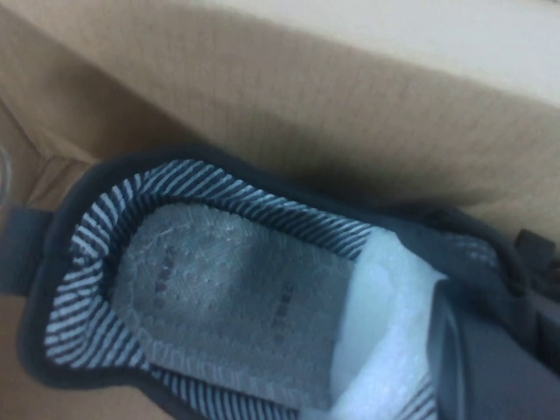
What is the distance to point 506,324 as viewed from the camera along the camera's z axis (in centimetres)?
9.7

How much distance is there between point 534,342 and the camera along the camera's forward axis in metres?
0.093

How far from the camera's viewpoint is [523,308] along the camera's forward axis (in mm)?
101

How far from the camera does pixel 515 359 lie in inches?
3.45

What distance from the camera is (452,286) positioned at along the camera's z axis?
0.364 ft

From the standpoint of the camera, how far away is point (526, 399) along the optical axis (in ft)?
0.257

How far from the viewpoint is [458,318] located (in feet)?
0.328

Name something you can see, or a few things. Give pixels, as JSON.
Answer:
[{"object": "white paper stuffing", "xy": [386, 306]}]
